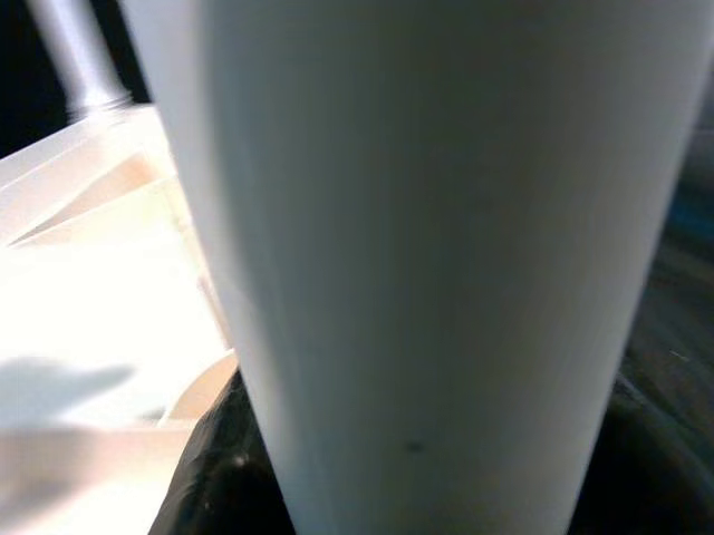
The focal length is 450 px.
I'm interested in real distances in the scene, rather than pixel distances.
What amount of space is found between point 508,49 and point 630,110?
0.05 metres

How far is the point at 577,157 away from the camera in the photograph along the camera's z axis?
45mm

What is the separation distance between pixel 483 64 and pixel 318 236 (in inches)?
0.85

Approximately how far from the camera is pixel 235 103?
0.04 m

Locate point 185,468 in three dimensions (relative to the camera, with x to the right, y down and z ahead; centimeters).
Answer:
(-2.2, 2.7, 5.9)

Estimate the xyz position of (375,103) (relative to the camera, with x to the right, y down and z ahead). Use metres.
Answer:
(0.002, -0.014, 0.039)

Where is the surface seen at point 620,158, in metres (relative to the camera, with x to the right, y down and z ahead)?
(0.047, -0.018, 0.080)

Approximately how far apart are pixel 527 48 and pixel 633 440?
53mm

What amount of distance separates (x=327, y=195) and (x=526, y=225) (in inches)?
0.79

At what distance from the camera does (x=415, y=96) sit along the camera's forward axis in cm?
3.9

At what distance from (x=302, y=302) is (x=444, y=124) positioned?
0.078 ft

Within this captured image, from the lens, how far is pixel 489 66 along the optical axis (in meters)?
0.04

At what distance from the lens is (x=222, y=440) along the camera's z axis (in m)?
0.06

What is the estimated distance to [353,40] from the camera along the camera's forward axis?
3.7 centimetres

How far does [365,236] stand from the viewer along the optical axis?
0.147ft

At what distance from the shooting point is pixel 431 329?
49 mm

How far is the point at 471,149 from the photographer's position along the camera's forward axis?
0.04 meters
